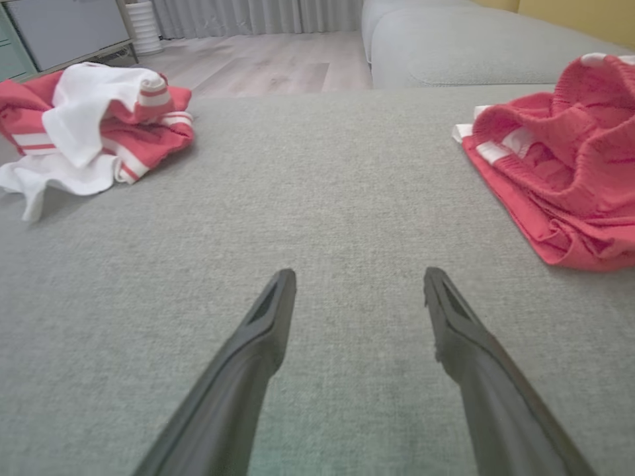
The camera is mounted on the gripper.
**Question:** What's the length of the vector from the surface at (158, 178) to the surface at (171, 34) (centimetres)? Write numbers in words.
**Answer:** four hundred one centimetres

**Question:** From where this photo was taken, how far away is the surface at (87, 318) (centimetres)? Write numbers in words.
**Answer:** sixteen centimetres

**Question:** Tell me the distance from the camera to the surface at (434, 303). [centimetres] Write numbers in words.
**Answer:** nine centimetres

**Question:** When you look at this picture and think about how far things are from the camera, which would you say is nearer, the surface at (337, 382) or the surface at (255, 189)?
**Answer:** the surface at (337, 382)

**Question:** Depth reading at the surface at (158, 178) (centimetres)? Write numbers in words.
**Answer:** twenty-five centimetres

